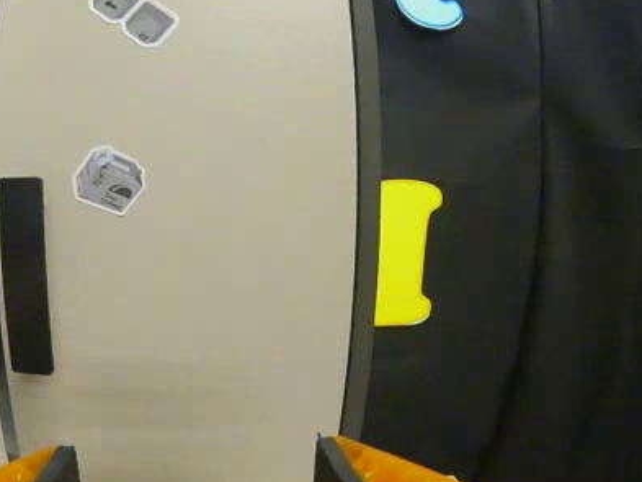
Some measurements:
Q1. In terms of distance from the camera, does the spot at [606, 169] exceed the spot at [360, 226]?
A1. yes

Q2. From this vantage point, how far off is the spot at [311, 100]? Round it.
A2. Around 14 inches.

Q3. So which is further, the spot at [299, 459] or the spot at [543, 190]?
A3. The farther one is the spot at [543, 190].

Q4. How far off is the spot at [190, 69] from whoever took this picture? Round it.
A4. I'd estimate 13 inches.

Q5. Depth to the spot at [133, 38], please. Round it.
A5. Roughly 12 inches.

